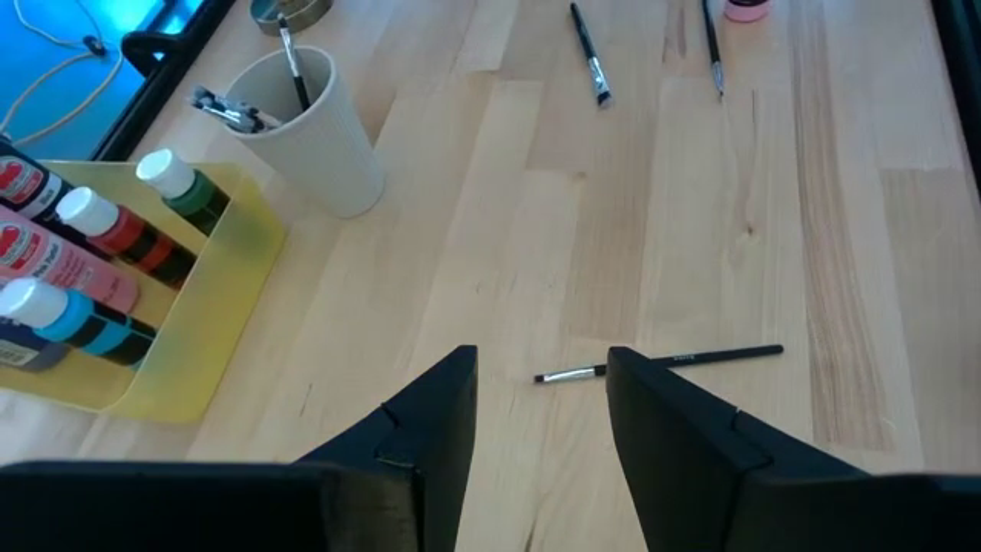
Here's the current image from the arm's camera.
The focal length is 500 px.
Question: Give me the fingertip distance to the cup at pixel (x=318, y=151). Give it in cm.
Answer: 27.3 cm

Question: Robot, how far are your fingertips from the yellow tray at pixel (x=200, y=316)? Give it in cm.
Answer: 30.0 cm

Question: What is the projected distance from the fingertips to the pink bottle at pixel (x=39, y=255) along the approach direction? Give it in cm.
Answer: 22.6 cm

Question: Determine the left-right offset of the pink bottle at pixel (x=39, y=255) from the fingertips. Give it in cm.
Answer: left: 32.5 cm

